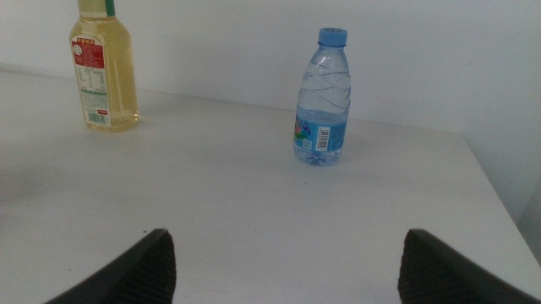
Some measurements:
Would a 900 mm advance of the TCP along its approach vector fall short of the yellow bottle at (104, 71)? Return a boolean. False
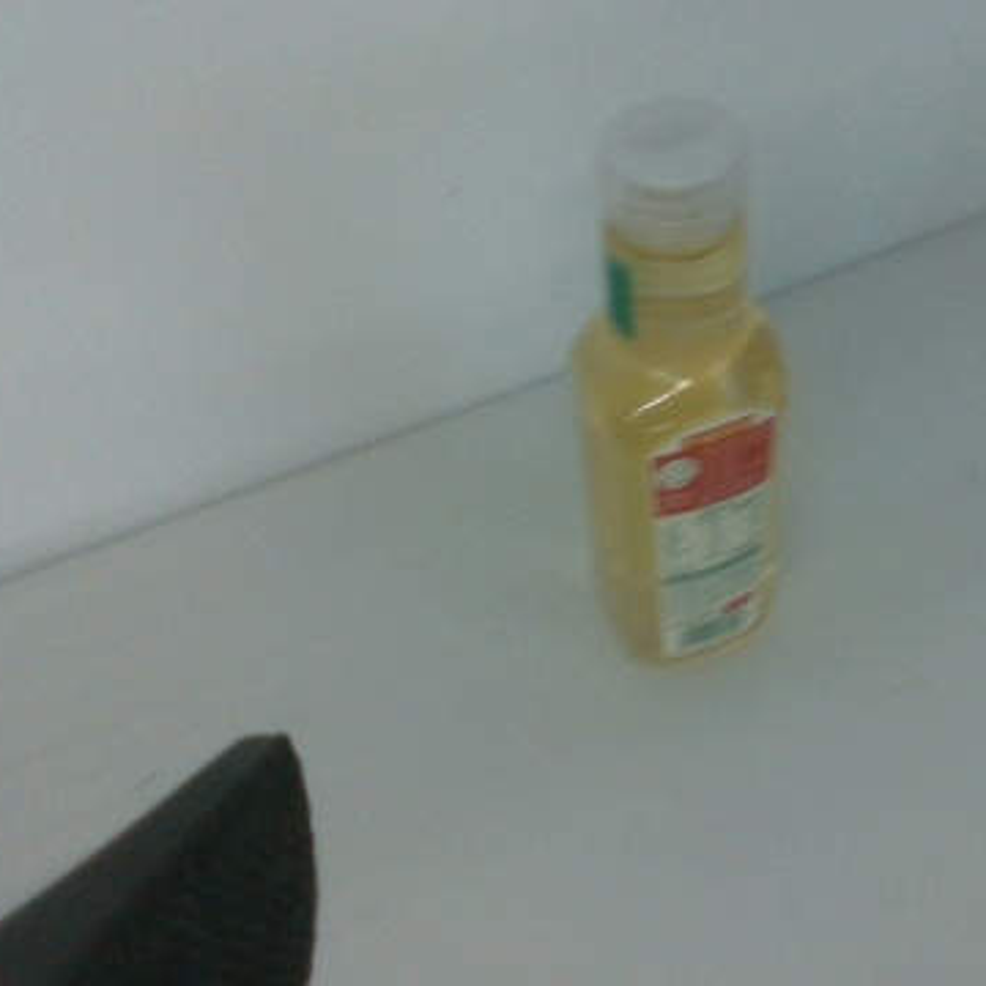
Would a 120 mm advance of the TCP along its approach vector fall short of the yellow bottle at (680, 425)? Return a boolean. True
